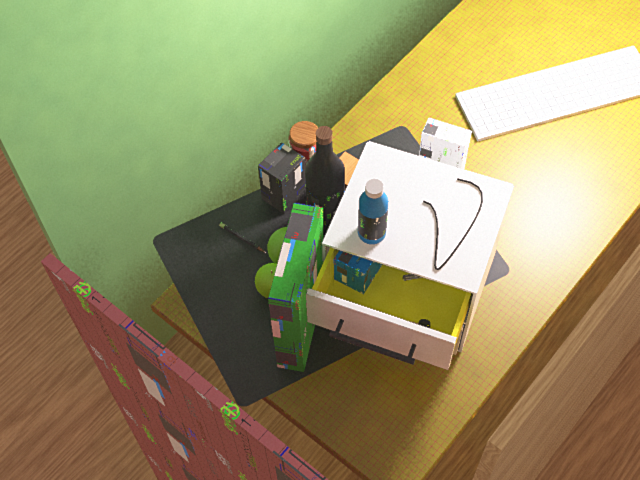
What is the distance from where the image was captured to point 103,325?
1.564 metres

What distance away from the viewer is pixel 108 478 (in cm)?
261.6

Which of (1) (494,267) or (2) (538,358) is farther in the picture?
(2) (538,358)

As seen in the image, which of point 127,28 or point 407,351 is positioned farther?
point 127,28

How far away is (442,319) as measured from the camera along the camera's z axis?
5.720 ft

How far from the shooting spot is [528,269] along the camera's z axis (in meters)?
1.937

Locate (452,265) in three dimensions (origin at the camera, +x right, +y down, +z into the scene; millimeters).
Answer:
(227, 44, 1668)

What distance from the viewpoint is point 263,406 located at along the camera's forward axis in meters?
2.712

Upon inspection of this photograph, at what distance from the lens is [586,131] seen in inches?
82.98

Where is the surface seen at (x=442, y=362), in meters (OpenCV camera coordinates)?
(0.211, 0.211, 1.678)

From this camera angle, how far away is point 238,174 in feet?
8.458

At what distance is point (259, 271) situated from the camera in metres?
1.883

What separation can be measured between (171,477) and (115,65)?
997 millimetres

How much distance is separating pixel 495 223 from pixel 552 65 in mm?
652

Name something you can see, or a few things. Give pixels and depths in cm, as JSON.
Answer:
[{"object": "bottle", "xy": [373, 213], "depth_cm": 160.5}]

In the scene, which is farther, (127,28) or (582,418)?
(582,418)

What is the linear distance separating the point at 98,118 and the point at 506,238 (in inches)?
33.67

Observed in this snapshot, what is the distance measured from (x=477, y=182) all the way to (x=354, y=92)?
3.885 feet
